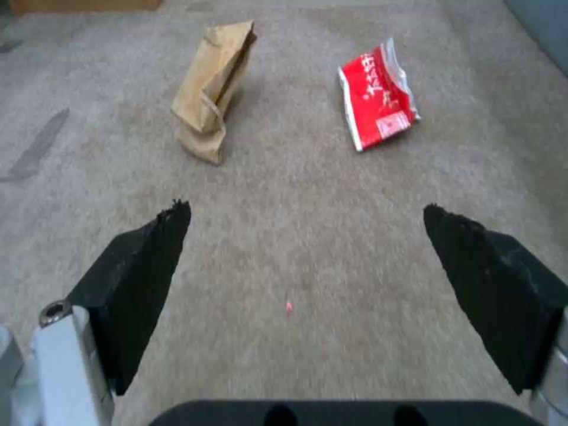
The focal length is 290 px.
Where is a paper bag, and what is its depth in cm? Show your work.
Position in the image: (216, 73)
Edges: (184, 78), (233, 92)
Apparent size = sqrt((233 - 184)^2 + (92 - 78)^2) = 51 px
Actual size ≈ 6.7 cm
Depth = focal length * actual size / apparent size = 290 * 6.7 / 51 = 38.1 cm
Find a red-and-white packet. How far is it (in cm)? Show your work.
Position in the image: (381, 110)
Edges: (345, 105), (407, 84)
Apparent size = sqrt((407 - 345)^2 + (105 - 84)^2) = 65 px
Actual size ≈ 9.0 cm
Depth = focal length * actual size / apparent size = 290 * 9.0 / 65 = 40.2 cm
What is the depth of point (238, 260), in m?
0.304
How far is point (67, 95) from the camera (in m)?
0.525
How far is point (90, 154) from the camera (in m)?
0.424
